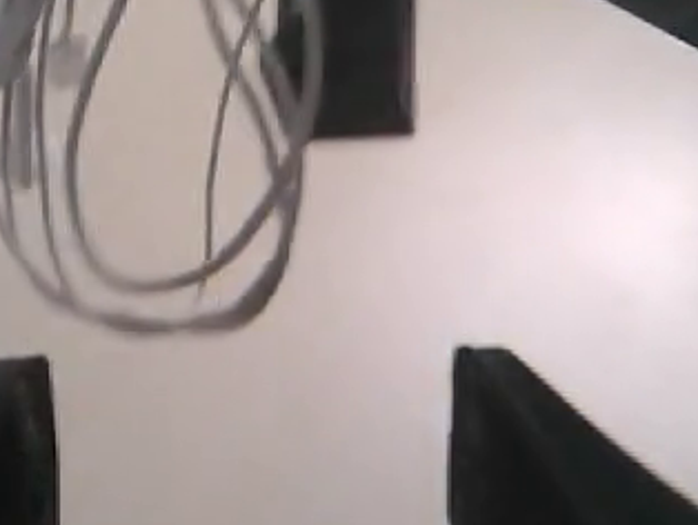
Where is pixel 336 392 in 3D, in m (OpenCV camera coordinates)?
(-0.006, 0.060, 0.518)

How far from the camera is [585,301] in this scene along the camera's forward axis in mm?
614

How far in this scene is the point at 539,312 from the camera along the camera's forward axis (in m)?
0.596

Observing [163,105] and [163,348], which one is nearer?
[163,348]

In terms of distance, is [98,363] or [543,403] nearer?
[543,403]

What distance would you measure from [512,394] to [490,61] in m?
0.673

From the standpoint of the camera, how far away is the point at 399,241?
0.602 meters

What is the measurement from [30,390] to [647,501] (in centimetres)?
5.5

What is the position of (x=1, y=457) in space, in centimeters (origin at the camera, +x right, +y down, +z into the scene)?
(-3.0, 1.7, 9.5)

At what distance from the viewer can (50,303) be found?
19.70 inches

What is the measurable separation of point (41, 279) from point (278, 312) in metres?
0.117

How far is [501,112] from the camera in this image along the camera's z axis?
71.6cm

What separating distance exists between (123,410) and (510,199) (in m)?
0.282

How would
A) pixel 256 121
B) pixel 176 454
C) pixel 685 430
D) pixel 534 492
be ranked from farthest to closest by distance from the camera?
pixel 256 121 > pixel 685 430 > pixel 176 454 > pixel 534 492

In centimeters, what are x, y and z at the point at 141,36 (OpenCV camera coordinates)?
(-12.9, -14.0, 66.4)

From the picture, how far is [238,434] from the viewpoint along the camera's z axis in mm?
486

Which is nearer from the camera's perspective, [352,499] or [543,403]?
[543,403]

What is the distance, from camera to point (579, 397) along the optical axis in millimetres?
563

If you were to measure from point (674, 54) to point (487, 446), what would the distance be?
78.0cm

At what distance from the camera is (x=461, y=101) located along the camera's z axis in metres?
0.714

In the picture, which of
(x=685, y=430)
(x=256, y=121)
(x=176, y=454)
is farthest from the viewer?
(x=256, y=121)

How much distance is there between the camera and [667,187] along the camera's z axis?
2.324ft

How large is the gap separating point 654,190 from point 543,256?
119 millimetres
